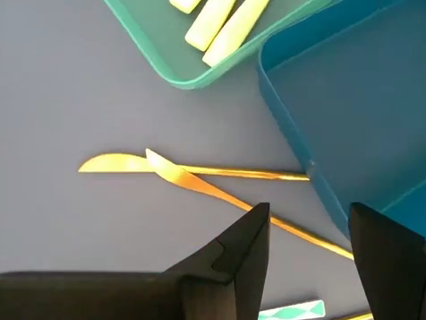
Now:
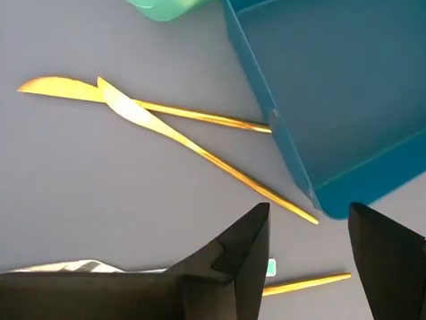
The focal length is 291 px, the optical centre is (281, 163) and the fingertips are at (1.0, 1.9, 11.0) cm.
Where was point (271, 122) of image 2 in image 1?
[308, 170]
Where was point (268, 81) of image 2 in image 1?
[302, 131]
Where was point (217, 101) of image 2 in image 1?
[255, 157]
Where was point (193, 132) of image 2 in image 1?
[235, 188]
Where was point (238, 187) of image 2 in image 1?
[284, 236]
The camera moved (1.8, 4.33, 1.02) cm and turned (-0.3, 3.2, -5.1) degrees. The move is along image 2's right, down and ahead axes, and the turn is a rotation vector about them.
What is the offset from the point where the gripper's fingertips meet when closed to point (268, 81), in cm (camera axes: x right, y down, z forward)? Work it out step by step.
Same point in image 1: (302, 131)
Lens distortion: small
With the camera's turn undone = (302, 131) rotated by (0.3, -3.2, 5.1) degrees = (289, 131)
Shift in y = 131 - 81 = 50 px
Pixels from centre = 131 - 163 = -32 px
Depth = (focal length * move down - pixels from centre * move ahead) / shift = (291 * 4.33 - (-32) * 1.02) / 50 = (1260.03 - (-32.64)) / 50 = 1292.67 / 50 = 25.9 cm
Right of the camera = (x - centre x) * depth / focal length = (268 - 281) * 25.9 / 291 = -1.2 cm
Down from the camera = (y - centre y) * depth / focal length = (81 - 163) * 25.9 / 291 = -7.3 cm
From the fingertips = (right, down, depth) - fingertips = (-1.2, -7.3, 25.9) - (1.0, 1.9, 11.0) = (-2.2, -9.2, 14.9) cm
Between the fingers? no
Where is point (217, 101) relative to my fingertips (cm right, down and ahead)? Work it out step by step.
Same point in image 1: (255, 157)
Lens distortion: small
With the camera's turn undone = (255, 157) rotated by (0.3, -3.2, 5.1) degrees = (239, 152)
Shift in y = 152 - 101 = 51 px
Pixels from centre = 152 - 163 = -11 px
Depth = (focal length * move down - pixels from centre * move ahead) / shift = (291 * 4.33 - (-11) * 1.02) / 51 = (1260.03 - (-11.22)) / 51 = 1271.25 / 51 = 24.9 cm
Right of the camera = (x - centre x) * depth / focal length = (217 - 281) * 24.9 / 291 = -5.5 cm
Down from the camera = (y - centre y) * depth / focal length = (101 - 163) * 24.9 / 291 = -5.3 cm
From the fingertips = (right, down, depth) - fingertips = (-5.5, -5.3, 24.9) - (1.0, 1.9, 11.0) = (-6.5, -7.2, 13.9) cm
Between the fingers? no
